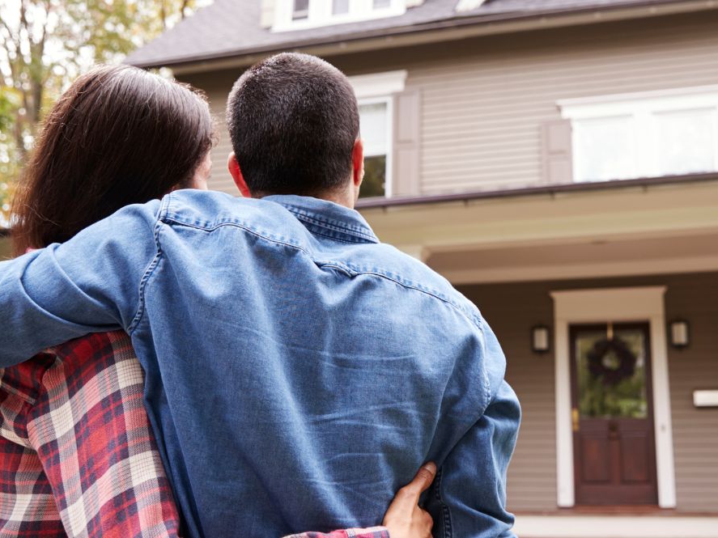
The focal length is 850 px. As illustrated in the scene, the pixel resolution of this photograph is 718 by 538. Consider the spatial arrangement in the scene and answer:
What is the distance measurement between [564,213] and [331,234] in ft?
20.0

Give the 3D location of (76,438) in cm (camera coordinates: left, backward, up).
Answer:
(31, -97, -19)

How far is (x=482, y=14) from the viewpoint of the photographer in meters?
9.07

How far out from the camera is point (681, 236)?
734 centimetres

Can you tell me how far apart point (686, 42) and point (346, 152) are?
8.46 m

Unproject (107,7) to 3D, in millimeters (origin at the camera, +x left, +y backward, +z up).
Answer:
(4539, -15973, 4748)

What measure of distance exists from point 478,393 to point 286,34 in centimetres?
987

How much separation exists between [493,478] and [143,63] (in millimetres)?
9982

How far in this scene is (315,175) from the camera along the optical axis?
1.13 meters

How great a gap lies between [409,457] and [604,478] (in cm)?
820

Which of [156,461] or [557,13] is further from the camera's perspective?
[557,13]

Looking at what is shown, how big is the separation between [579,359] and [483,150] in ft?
8.15

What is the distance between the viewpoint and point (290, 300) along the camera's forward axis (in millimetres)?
957

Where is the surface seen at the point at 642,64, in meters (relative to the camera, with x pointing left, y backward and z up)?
(-2.97, -8.72, 2.15)

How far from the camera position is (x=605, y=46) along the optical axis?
8901mm

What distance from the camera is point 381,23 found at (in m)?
9.90

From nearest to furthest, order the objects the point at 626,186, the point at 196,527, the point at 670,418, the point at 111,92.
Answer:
the point at 196,527 < the point at 111,92 < the point at 626,186 < the point at 670,418

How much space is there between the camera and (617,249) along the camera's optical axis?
8.23 metres

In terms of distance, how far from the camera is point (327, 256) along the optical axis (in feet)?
3.33

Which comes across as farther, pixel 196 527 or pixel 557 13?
pixel 557 13

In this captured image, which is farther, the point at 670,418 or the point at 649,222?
the point at 670,418

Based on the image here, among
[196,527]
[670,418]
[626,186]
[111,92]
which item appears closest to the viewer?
[196,527]

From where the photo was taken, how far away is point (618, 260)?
871 centimetres
